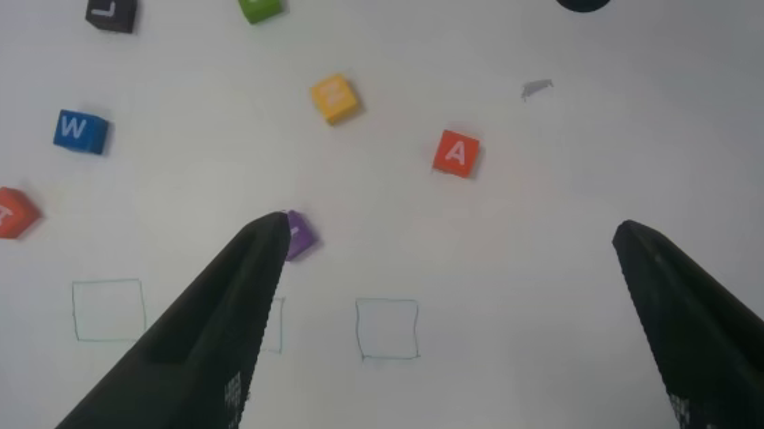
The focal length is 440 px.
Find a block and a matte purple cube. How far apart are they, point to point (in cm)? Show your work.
Block: pixel (81, 131), depth ~ 34.9 cm
Matte purple cube: pixel (304, 239), depth ~ 34.7 cm
Gap in the image plane ~ 20.0 cm
Depth gap = 34.9 - 34.7 = 0.2 cm
Distance = sqrt(gap in the image plane**2 + depth gap**2) = sqrt(20.0**2 + 0.2**2) = 20.0 cm
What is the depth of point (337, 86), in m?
0.351
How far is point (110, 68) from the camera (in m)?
0.368
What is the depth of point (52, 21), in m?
0.369
